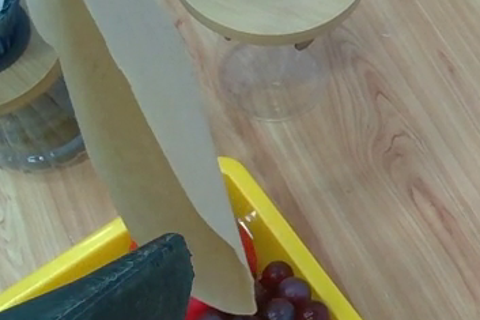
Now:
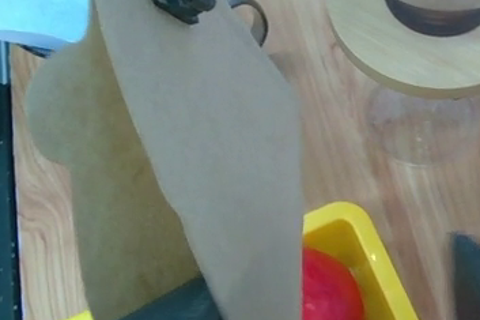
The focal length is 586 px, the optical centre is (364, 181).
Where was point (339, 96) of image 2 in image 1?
[192, 68]
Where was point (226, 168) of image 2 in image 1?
[132, 70]
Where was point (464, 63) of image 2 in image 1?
[302, 10]
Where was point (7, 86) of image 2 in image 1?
out of view
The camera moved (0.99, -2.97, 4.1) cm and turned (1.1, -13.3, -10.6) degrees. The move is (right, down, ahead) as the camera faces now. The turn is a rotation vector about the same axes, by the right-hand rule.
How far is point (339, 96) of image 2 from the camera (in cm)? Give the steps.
Same point in image 1: (192, 68)
Lens distortion: small
Corrected for the turn = (192, 68) rotated by (-1.1, 13.3, 10.6) degrees = (354, 67)
Disparity in y = 67 - 96 = -29 px
Pixels from centre = 67 - 181 = -114 px
Depth = (focal length * move down - pixels from centre * move ahead) / disparity = (586 * (-2.97) - (-114) * 4.1) / (-29) = (-1740.42 - (-467.4)) / (-29) = -1273.02 / (-29) = 43.9 cm
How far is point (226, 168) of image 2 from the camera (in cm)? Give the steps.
Same point in image 1: (132, 70)
Lens distortion: small
Corrected for the turn = (132, 70) rotated by (-1.1, 13.3, 10.6) degrees = (300, 61)
Disparity in y = 61 - 168 = -107 px
Pixels from centre = 61 - 181 = -120 px
Depth = (focal length * move down - pixels from centre * move ahead) / disparity = (586 * (-2.97) - (-120) * 4.1) / (-107) = (-1740.42 - (-492)) / (-107) = -1248.42 / (-107) = 11.7 cm
